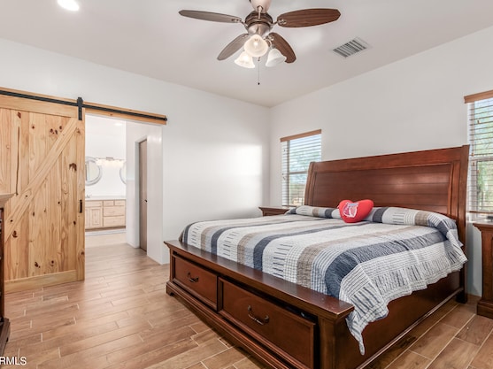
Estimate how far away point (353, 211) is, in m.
3.068
